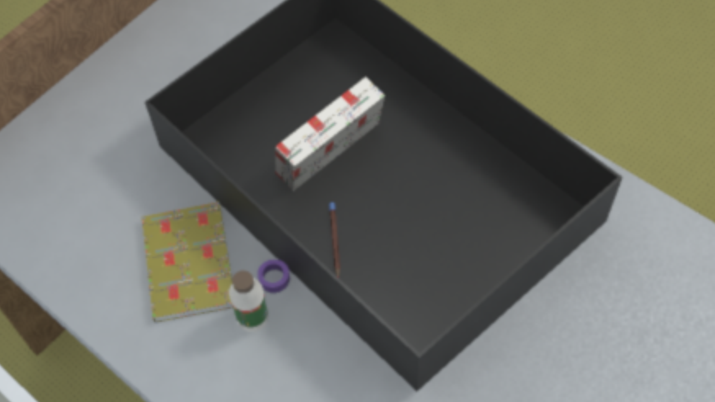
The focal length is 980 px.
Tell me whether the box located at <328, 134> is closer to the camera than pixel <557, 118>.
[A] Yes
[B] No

[A] Yes

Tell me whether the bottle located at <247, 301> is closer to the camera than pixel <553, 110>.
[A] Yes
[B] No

[A] Yes

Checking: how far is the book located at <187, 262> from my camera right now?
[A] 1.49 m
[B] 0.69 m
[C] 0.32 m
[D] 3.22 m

[A] 1.49 m

